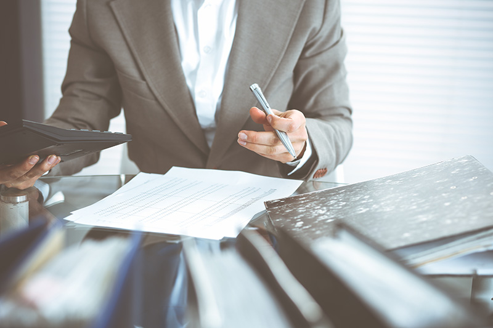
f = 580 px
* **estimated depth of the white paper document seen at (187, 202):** 77.9 cm
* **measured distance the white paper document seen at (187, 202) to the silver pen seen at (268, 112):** 18.4 cm
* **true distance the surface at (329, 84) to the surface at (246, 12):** 21.9 cm
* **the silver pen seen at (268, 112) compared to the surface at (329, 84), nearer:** the silver pen seen at (268, 112)
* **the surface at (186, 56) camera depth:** 116.9 cm
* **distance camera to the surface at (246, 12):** 112.0 cm
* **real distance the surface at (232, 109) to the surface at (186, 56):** 15.2 cm
